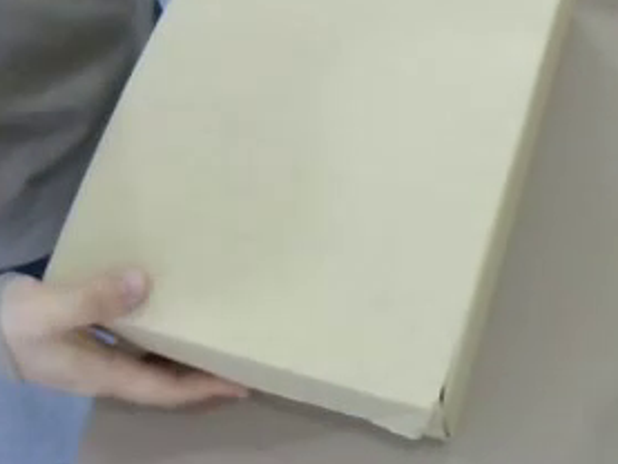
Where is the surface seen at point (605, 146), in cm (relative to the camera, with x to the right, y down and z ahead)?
(19.7, -6.1, 51.6)

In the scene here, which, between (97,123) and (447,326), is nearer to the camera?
(447,326)

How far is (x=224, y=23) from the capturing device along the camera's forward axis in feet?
1.496

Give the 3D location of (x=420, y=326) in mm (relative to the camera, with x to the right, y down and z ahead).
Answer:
(50, 43, 363)

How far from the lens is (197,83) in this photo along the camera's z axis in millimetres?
441

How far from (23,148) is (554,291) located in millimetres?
406

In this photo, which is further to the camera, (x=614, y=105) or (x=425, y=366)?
(x=614, y=105)

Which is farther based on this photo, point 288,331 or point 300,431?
point 300,431

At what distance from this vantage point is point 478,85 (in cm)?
41.0

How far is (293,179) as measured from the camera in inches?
15.95

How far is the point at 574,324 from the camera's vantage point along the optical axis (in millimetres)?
471

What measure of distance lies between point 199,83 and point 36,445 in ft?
3.896

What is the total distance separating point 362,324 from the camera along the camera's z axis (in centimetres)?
36.8

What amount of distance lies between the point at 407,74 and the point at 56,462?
1224 millimetres

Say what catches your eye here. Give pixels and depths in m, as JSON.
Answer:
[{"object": "box", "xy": [326, 134], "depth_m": 0.413}]

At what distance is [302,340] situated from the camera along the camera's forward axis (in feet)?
1.213

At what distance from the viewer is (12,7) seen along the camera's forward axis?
515mm

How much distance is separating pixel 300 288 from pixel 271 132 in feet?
0.292
